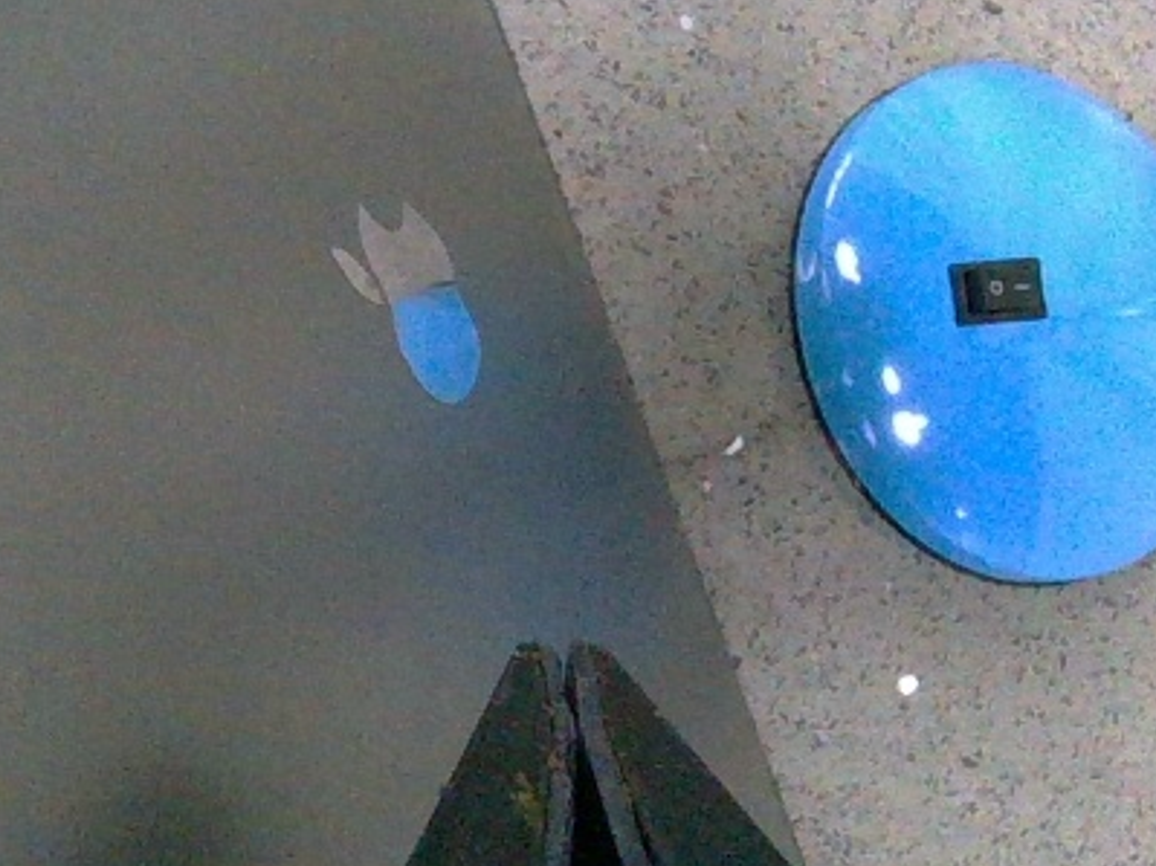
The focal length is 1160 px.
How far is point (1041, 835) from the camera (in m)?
0.29
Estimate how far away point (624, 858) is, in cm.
7.8
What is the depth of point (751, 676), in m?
0.27
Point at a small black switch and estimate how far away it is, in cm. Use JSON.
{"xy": [1000, 291], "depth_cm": 27.1}
